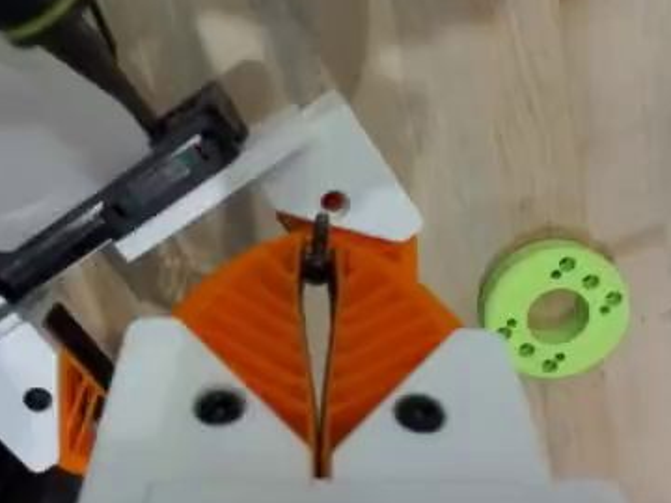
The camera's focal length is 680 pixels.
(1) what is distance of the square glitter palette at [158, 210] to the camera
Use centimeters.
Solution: The camera can't see the square glitter palette from here.
(2) Any thin black screw in view?
Solution: yep
